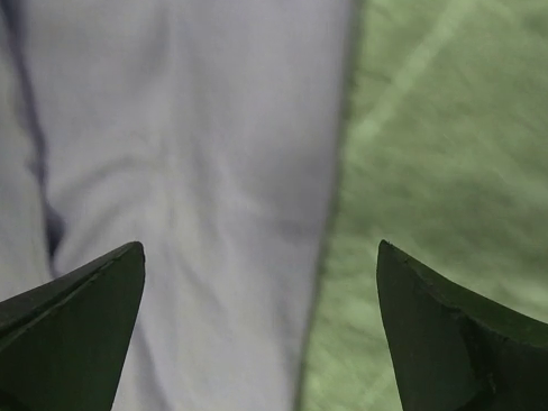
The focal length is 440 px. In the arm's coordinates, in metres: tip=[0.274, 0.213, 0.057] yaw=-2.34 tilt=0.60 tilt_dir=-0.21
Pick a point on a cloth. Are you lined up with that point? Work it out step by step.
Cloth: pixel (113, 89)
Going straight down, the gripper lands at: (299, 205)
Error right in the image ≈ -0.086 m
Error up in the image ≈ 0.046 m
Image right, in the arm's axes = (cos(yaw), sin(yaw)) = (cos(-2.34), sin(-2.34)) = (-0.696, -0.718)
Image up, in the arm's axes = (-sin(yaw), cos(yaw)) = (0.718, -0.696)
Move = error right · image right + error up · image up = -0.086 · (-0.696, -0.718) + 0.046 · (0.718, -0.696) = (0.093, 0.030) m
Goal = tip + move = (0.274, 0.213) + (0.093, 0.030) = (0.367, 0.243) m
Length of the move = √(0.093² + 0.030²) = 0.098 m
Lined up (within 0.02 m)? 0.098 ≥ 0.02, so no
